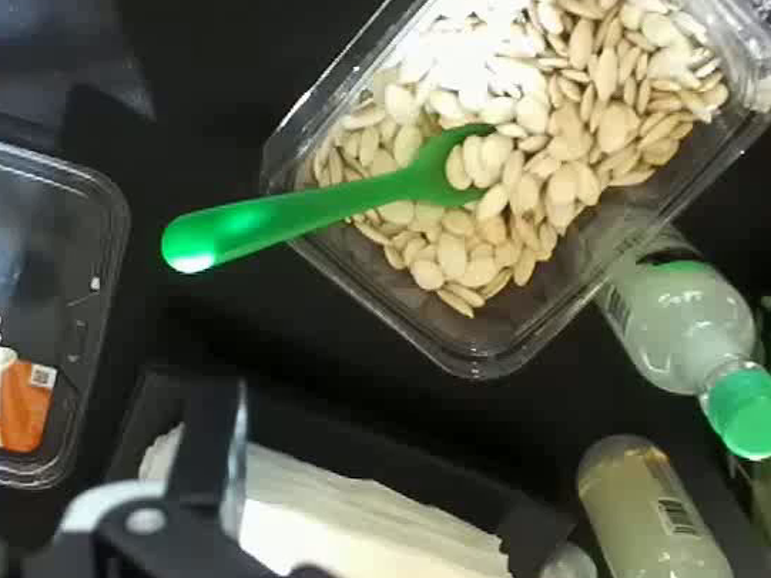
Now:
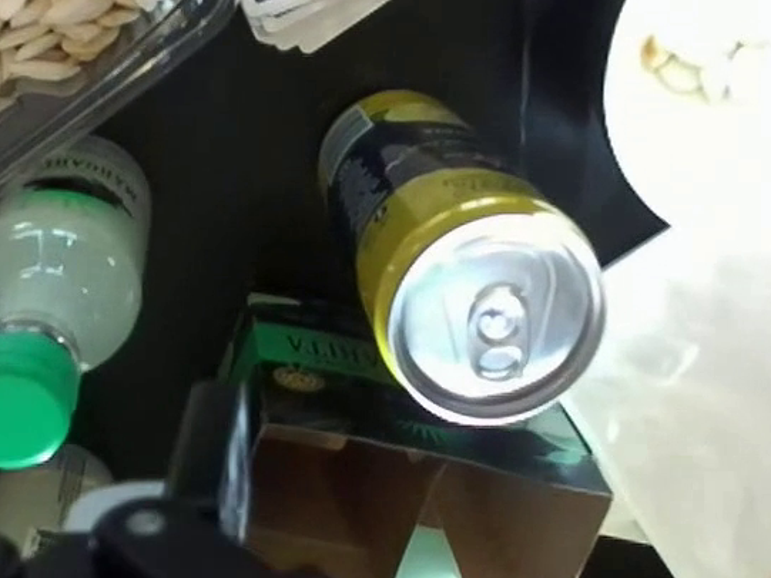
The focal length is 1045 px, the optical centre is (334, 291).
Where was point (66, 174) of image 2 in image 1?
[662, 247]
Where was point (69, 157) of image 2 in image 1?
[642, 231]
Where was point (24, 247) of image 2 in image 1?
[673, 310]
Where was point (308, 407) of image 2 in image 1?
out of view
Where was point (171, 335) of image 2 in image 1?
hidden
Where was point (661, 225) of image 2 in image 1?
out of view
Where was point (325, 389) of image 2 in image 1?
out of view
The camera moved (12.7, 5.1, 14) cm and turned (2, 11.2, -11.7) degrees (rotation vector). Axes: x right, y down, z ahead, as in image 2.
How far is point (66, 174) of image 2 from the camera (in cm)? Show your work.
Match in image 1: (662, 247)
Lens distortion: small
Without the rotation = (662, 247) rotated by (-2, -11.2, 11.7) degrees = (448, 329)
Disparity in x = 448 - 66 = 382 px
Pixels from centre = 448 - 334 = 114 px
Depth = (focal length × move right - pixels from centre × move ahead) / disparity = (1045 × 12.7 - 114 × 14) / 382 = (13271.5 - 1596) / 382 = 11675.5 / 382 = 30.6 cm
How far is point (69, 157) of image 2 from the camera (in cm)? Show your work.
Match in image 1: (642, 231)
Lens distortion: small
Without the rotation = (642, 231) rotated by (-2, -11.2, 11.7) degrees = (433, 310)
Disparity in x = 433 - 69 = 364 px
Pixels from centre = 433 - 334 = 99 px
Depth = (focal length × move right - pixels from centre × move ahead) / disparity = (1045 × 12.7 - 99 × 14) / 364 = (13271.5 - 1386) / 364 = 11885.5 / 364 = 32.7 cm
